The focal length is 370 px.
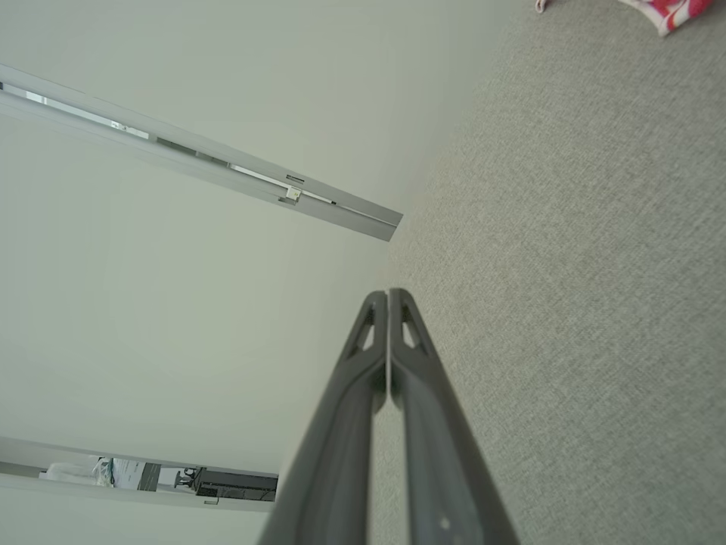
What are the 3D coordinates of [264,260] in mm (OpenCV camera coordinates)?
(-217, -27, 839)

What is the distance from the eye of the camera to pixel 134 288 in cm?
85.4

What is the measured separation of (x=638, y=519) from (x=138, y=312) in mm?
984

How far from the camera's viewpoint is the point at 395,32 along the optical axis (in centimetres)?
61.2

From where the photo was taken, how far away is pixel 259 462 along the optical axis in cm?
125.3

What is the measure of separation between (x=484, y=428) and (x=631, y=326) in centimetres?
9.7

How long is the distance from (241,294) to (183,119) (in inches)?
15.37

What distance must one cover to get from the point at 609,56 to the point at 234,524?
3.999 ft

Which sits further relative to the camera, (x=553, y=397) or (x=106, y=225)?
(x=106, y=225)

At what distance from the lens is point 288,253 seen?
0.837 meters

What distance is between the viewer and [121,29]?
0.587m

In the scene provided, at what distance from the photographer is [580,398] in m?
0.159

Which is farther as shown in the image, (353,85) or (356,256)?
(356,256)

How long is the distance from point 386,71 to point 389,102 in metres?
0.051

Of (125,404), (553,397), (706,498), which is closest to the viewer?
(706,498)

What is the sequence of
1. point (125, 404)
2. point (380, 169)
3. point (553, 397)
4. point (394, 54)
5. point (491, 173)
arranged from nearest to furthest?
point (553, 397) → point (491, 173) → point (394, 54) → point (380, 169) → point (125, 404)

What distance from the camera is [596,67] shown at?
20.5 cm

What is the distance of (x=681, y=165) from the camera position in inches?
5.70

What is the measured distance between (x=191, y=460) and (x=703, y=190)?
4.638ft

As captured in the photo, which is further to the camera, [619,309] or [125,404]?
[125,404]

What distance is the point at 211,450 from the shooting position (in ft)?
3.935

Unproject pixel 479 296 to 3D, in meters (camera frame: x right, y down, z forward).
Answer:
(0.076, 0.016, 0.243)

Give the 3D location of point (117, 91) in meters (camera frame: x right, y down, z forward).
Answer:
(-0.416, -0.306, 0.637)
